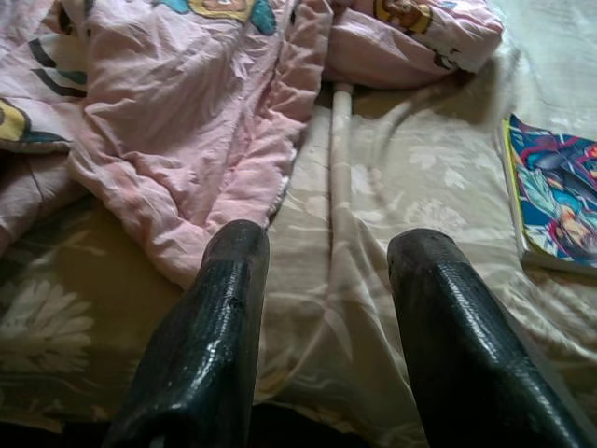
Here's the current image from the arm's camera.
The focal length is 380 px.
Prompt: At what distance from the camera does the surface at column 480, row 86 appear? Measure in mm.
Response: approximately 520 mm

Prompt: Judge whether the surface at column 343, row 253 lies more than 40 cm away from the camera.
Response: no

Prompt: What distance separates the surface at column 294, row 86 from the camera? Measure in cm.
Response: approximately 40.5 cm

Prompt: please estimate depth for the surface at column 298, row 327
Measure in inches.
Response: approximately 12.0 in

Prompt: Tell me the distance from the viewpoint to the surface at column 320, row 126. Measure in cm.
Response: approximately 43.1 cm

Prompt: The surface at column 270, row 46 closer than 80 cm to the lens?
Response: yes

